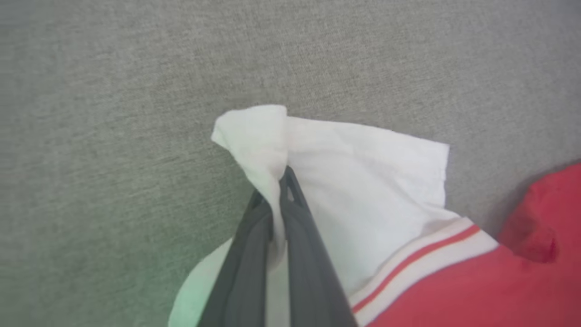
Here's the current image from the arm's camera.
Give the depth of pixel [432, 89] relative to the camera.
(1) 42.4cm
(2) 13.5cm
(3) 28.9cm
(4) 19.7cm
(2)
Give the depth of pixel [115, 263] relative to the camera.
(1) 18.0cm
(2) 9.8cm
(2)
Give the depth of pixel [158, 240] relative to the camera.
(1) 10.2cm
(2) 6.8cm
(1)
